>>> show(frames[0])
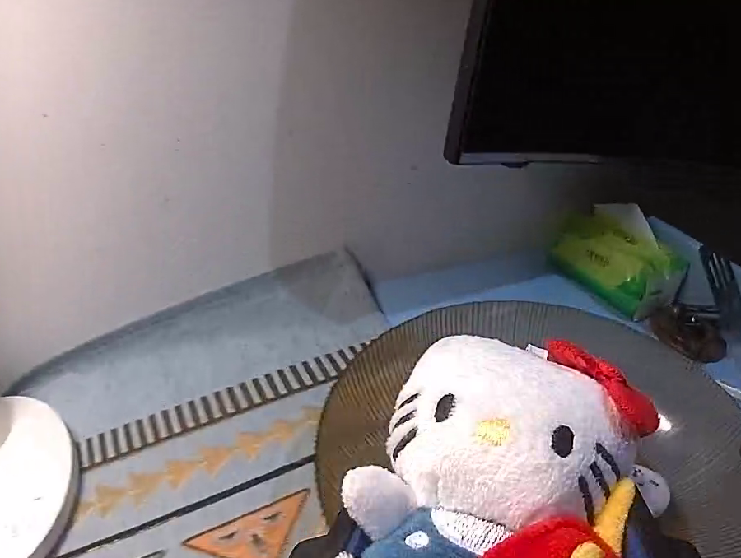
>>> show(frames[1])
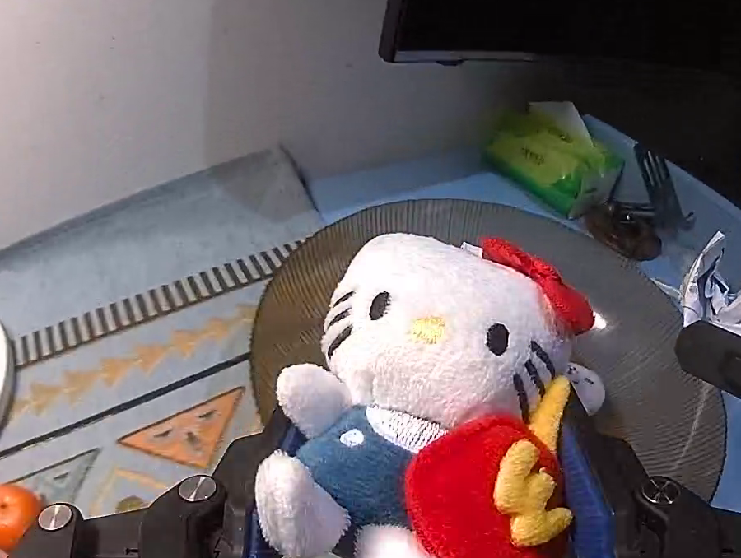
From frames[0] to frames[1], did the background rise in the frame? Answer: Yes.
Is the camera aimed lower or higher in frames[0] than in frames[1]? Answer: Higher.
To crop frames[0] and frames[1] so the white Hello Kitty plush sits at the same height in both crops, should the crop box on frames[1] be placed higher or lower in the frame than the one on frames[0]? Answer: Higher.
